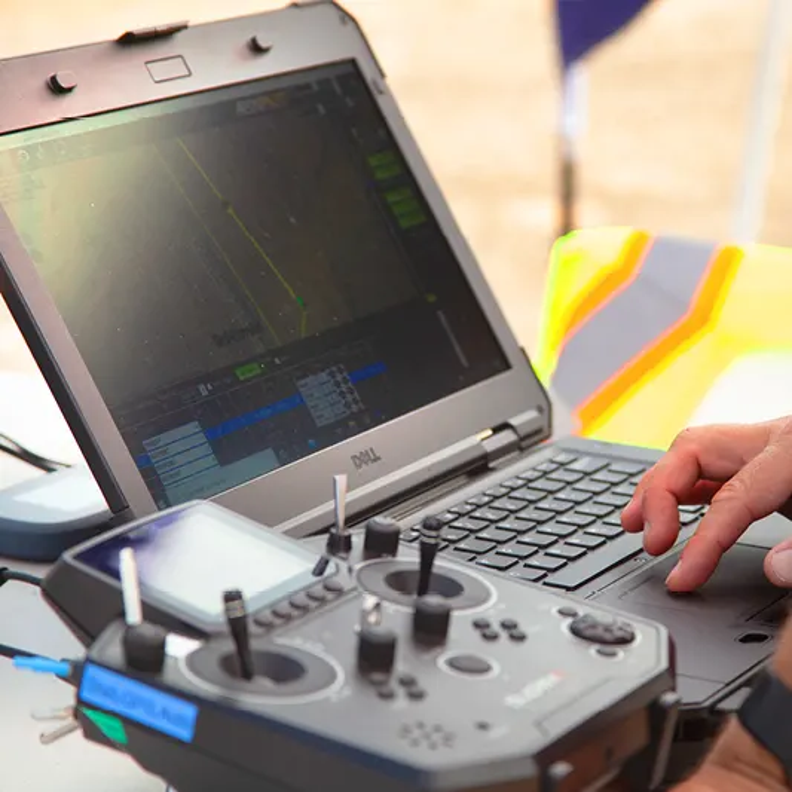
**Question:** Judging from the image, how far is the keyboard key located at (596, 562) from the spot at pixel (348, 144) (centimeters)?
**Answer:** 28.2 cm.

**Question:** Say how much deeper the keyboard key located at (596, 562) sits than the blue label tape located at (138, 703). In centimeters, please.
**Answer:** 25.3 cm.

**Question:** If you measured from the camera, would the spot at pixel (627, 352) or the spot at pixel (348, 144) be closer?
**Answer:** The spot at pixel (348, 144).

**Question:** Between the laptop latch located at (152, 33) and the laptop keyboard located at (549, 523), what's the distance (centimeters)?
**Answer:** 31.9 cm.

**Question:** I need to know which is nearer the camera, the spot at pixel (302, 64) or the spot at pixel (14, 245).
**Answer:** The spot at pixel (14, 245).

